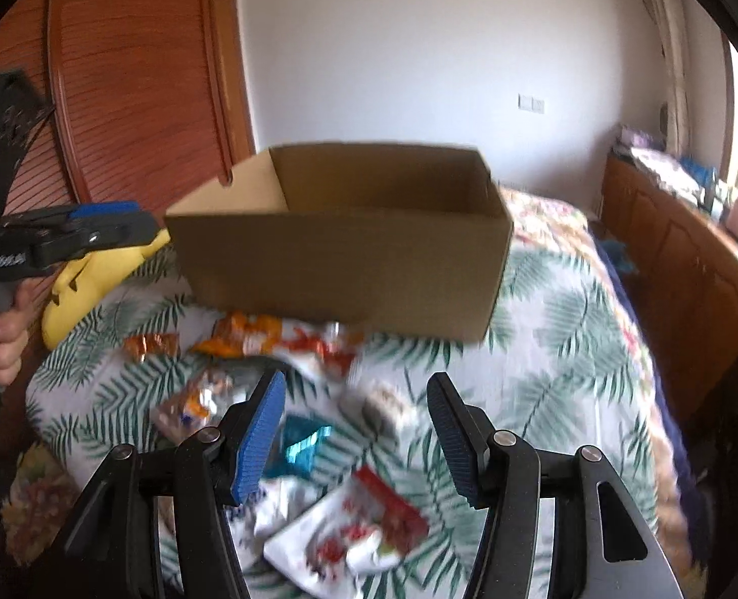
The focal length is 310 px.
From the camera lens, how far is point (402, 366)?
10.12 inches

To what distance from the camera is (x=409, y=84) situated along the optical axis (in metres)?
1.59

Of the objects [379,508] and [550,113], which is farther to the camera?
[550,113]

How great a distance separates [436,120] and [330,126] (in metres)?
0.73

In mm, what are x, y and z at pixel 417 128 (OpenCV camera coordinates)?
(324, -1100, 1777)

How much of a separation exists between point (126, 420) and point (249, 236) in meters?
0.21

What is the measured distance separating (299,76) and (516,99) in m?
1.43

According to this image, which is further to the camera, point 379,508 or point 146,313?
point 146,313

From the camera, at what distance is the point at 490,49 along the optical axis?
51.10 inches

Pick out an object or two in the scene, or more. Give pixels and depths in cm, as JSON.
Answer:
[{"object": "wooden wardrobe", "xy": [136, 92], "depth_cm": 61.2}, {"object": "teal packet", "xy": [303, 445], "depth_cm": 18.7}]

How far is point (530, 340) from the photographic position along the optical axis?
270 mm

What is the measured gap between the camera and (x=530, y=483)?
0.182ft

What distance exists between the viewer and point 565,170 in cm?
163.5

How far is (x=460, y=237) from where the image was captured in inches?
7.98

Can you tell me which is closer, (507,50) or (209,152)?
(209,152)

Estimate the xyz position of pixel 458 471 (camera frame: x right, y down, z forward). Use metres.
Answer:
(0.026, 0.048, 0.075)

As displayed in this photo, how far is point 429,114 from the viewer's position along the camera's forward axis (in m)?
1.70

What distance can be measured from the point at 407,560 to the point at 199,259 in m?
0.30
